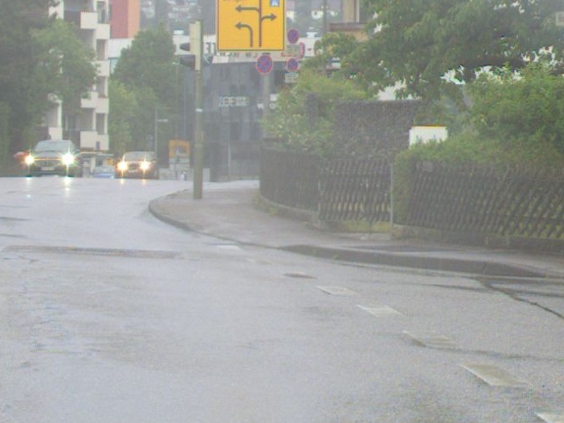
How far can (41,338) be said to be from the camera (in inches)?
773

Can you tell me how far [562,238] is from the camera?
108 feet

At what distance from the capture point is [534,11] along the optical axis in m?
42.4

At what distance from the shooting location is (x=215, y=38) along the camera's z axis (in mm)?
62465

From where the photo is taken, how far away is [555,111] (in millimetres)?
36228

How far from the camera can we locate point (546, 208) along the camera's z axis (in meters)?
33.2

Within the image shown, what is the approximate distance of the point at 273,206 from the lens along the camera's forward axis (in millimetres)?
45076

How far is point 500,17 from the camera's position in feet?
137
